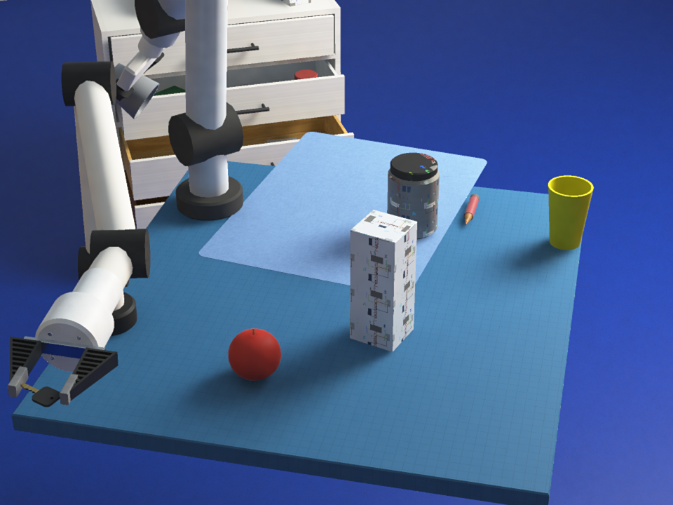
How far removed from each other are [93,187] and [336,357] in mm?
448

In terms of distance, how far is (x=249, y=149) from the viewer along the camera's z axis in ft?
10.616

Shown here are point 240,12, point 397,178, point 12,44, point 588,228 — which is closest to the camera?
point 397,178

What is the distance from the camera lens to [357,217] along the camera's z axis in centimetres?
220.5

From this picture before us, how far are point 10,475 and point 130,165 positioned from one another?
33.47 inches

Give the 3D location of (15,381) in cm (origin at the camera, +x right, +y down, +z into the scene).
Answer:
(-34.6, 13.9, 135.7)

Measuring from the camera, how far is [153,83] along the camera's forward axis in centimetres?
237.5

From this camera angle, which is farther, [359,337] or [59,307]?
[359,337]

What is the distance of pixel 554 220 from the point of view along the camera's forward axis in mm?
2089

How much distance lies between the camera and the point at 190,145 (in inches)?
83.51

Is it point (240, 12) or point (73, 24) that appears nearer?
point (240, 12)

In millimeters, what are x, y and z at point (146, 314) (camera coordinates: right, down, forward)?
(-293, 96, 1949)

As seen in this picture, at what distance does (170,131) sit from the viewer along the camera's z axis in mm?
2172

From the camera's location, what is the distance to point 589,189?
81.96 inches

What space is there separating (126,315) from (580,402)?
139.1 cm

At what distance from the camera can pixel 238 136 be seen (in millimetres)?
2158

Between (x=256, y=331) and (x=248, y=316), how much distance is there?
0.157m
